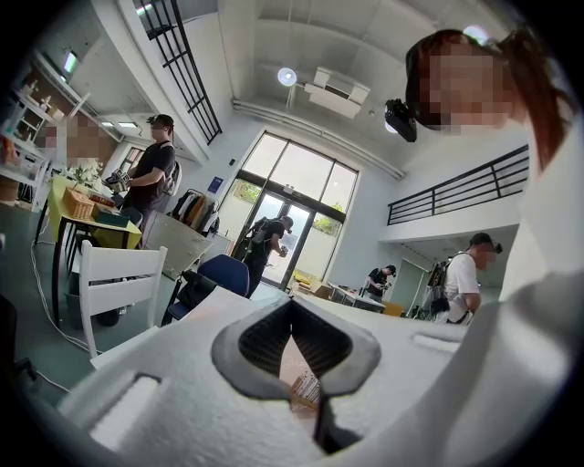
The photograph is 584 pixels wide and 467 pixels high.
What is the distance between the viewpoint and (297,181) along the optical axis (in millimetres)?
4076

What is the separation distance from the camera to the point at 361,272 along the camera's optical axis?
362.5cm

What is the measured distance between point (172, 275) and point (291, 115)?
4892 millimetres

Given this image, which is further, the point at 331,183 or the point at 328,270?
the point at 331,183

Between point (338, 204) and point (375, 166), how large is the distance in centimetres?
189.9

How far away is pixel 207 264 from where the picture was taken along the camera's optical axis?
1.02m

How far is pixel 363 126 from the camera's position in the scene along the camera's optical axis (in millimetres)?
3617

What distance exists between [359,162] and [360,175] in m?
0.46

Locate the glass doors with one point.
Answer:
(292, 214)

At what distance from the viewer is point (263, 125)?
3.84 metres

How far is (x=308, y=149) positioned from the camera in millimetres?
4227

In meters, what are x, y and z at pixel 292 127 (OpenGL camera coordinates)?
(0.045, 3.299, -3.830)

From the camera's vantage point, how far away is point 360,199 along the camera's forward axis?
391.1cm

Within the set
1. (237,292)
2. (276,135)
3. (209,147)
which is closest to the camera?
(237,292)

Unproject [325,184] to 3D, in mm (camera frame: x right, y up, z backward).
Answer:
(1073, 1420, -4141)

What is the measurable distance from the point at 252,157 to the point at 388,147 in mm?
4743

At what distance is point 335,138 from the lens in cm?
369.0

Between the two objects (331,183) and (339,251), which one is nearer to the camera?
(339,251)
